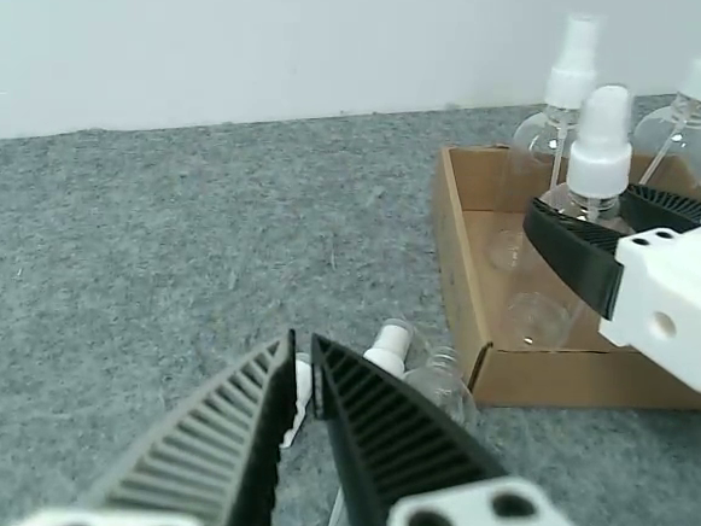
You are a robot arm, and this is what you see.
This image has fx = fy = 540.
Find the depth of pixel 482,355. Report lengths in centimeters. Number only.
24.3
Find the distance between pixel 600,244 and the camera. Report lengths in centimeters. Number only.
19.9
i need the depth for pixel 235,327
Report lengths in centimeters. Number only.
30.7
